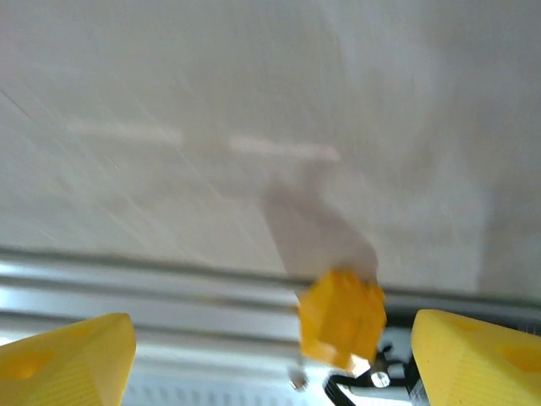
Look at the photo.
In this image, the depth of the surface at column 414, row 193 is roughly 14.1 centimetres.
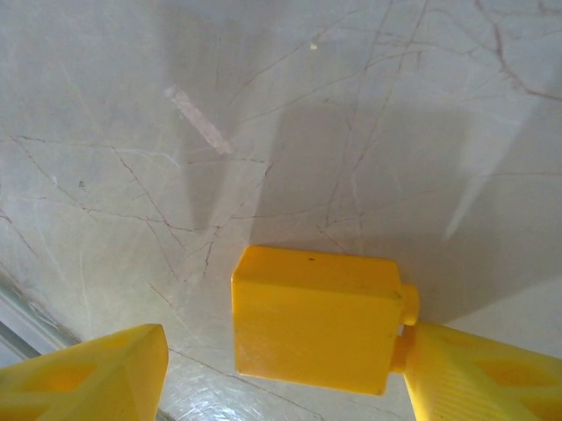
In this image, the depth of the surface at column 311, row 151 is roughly 8.0 centimetres.
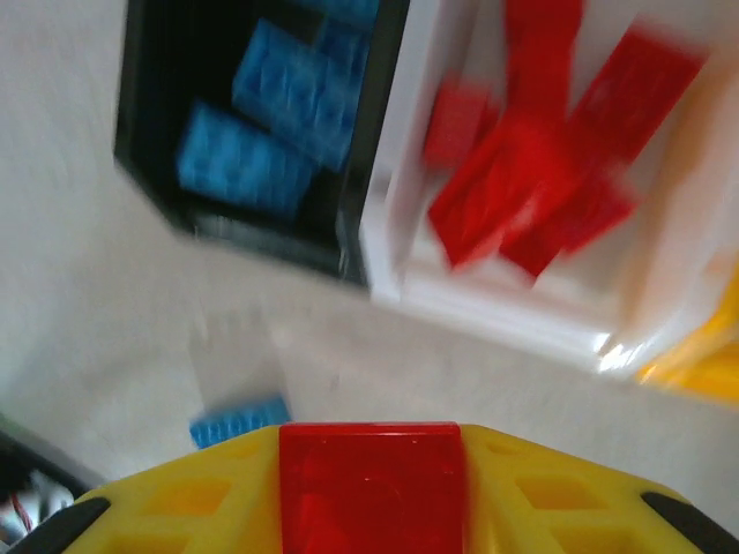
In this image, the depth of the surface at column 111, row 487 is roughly 6.6 centimetres.
